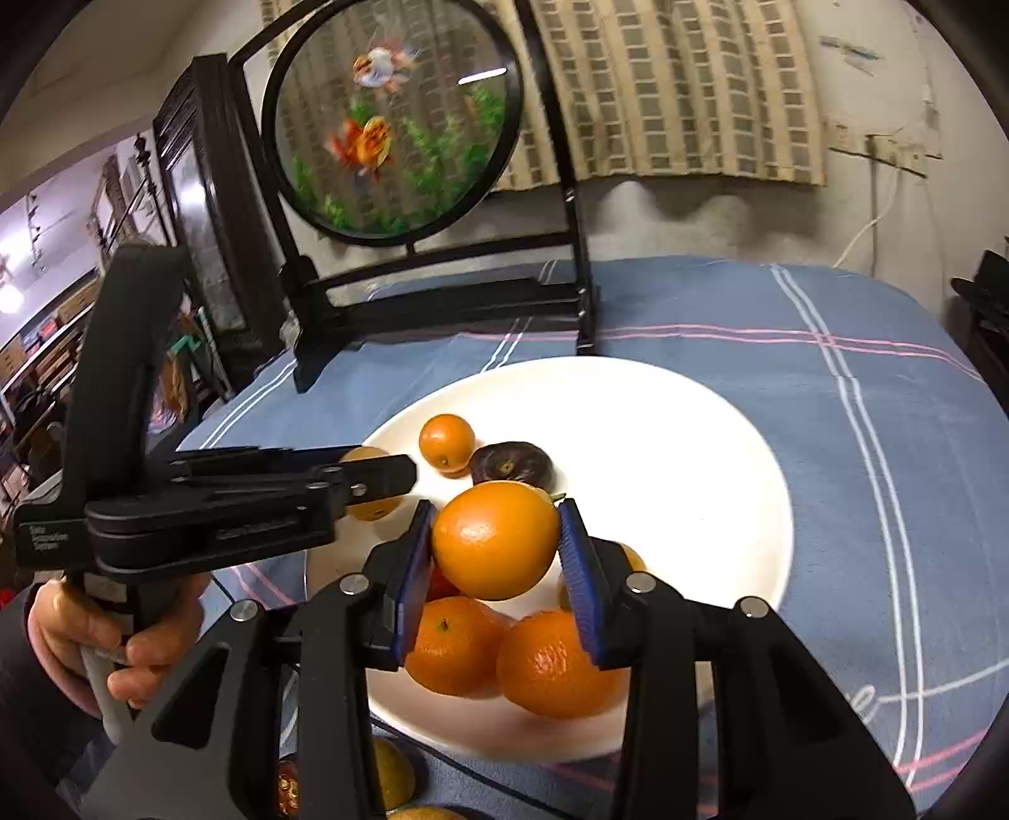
The displacement taking the dark brown fruit at column 523, row 462 to the orange at column 495, row 536, expressed in the camera's left/right, up/down and forward/back, is 1.4 centimetres to the left, 0.6 centimetres down and 11.3 centimetres back.
Left/right direction to push the orange at column 495, row 536 to the white oval plate at column 663, row 468: right.
the orange at column 495, row 536 is the destination; in depth from the camera, the white oval plate at column 663, row 468 goes closer
